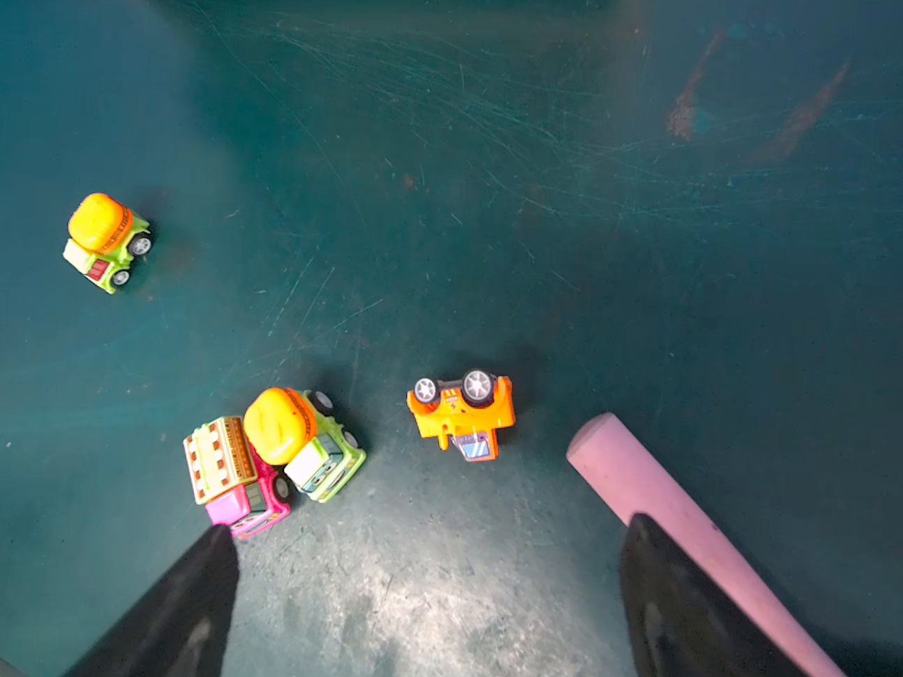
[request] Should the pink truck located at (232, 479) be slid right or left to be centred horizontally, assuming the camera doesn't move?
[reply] right
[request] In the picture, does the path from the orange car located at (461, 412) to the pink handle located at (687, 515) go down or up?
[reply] down
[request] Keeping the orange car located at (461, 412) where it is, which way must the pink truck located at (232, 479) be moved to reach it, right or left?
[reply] right
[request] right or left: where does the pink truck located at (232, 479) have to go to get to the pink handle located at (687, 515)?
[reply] right
